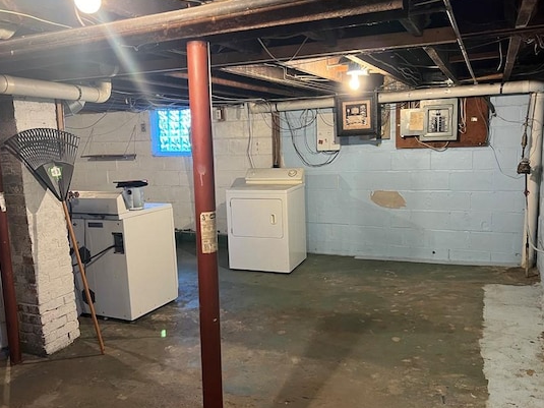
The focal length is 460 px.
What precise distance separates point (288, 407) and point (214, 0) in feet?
6.78

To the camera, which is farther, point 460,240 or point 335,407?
point 460,240

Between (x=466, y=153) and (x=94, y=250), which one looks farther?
(x=466, y=153)

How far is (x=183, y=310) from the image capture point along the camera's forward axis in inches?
158

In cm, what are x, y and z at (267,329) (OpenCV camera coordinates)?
(-3, 97, 359)

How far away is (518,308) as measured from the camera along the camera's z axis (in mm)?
3736

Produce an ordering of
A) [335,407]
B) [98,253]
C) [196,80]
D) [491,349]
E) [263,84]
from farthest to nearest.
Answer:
[263,84], [98,253], [491,349], [335,407], [196,80]

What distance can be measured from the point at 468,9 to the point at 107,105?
15.2 ft

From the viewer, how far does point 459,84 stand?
453cm

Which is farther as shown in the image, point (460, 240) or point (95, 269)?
point (460, 240)

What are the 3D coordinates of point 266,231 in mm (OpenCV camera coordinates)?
(-55, 291, 4924)

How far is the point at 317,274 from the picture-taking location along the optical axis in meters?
4.94

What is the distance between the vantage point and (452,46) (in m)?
3.09

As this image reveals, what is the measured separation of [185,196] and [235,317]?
3.01 meters

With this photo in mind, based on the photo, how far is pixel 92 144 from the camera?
22.7 feet

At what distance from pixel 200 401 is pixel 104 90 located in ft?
7.79

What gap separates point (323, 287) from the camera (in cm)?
452

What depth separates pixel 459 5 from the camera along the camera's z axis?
2372 millimetres

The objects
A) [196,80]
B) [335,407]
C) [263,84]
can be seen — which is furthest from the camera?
[263,84]

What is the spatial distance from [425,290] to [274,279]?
1481 millimetres

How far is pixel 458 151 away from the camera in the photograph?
499cm

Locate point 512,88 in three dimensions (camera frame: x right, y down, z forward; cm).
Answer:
(227, -109, 444)

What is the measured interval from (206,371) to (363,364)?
140 centimetres
